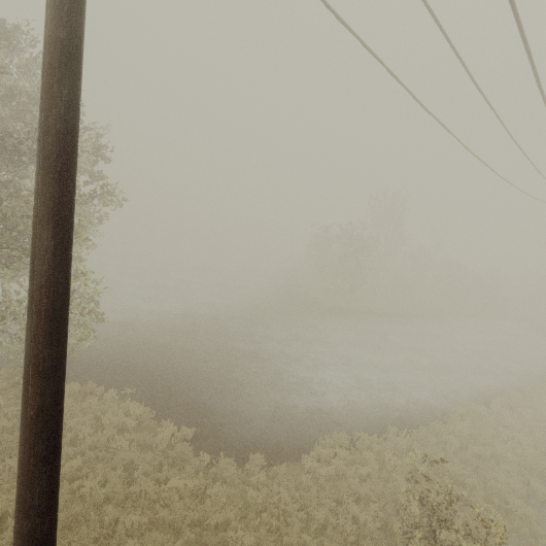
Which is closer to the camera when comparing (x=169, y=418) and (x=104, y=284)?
(x=169, y=418)

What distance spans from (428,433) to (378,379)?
15.4 ft

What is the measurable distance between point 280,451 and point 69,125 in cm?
1130

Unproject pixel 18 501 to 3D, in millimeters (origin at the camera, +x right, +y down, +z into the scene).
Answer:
(-4053, 3620, 5670)

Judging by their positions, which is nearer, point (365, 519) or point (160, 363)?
point (365, 519)

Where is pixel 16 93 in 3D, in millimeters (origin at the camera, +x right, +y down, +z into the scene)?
(-7429, -5247, 9643)

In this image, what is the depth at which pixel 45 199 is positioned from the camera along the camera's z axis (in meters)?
2.56

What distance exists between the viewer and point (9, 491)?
8.60 meters

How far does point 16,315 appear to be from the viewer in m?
9.01

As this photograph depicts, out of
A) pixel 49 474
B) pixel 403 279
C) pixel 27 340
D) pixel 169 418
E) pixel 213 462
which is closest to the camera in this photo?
pixel 49 474

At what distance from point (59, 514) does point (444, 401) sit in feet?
50.4

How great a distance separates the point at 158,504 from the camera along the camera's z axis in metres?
8.47

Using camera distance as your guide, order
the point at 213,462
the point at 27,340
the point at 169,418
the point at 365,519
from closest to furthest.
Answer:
1. the point at 27,340
2. the point at 365,519
3. the point at 213,462
4. the point at 169,418

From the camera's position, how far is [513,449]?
41.4 ft

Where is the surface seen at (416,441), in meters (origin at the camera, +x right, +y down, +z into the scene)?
(5.43, 6.32, 12.57)

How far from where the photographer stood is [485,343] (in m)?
25.2

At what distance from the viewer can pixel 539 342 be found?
27392 millimetres

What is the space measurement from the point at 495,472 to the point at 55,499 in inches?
545

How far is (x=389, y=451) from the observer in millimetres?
11603

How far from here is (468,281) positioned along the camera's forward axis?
34.5 metres

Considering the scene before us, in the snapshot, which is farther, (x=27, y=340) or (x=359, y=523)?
(x=359, y=523)

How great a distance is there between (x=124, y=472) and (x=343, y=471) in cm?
640
